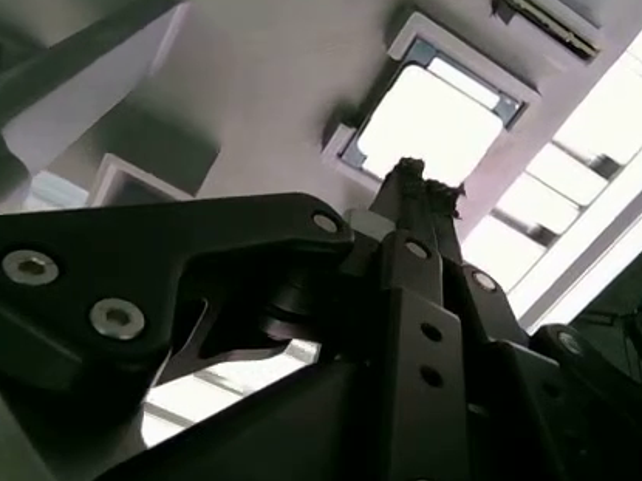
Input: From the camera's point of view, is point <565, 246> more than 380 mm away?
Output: no
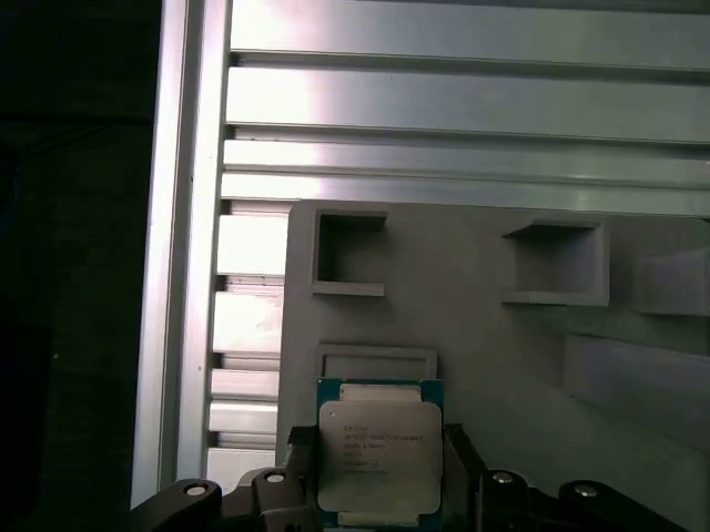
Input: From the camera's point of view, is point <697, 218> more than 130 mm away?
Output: yes
